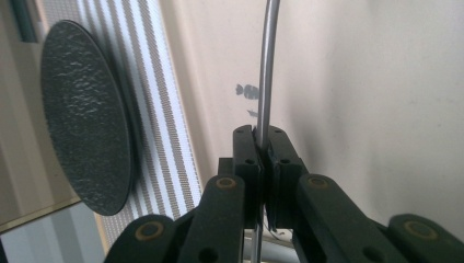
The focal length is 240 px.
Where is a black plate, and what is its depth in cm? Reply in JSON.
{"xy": [84, 106], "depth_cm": 27.0}
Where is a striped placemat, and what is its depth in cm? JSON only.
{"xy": [123, 22], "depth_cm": 20.7}
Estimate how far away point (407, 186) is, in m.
0.101
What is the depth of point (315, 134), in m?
0.121
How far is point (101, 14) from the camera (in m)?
0.226
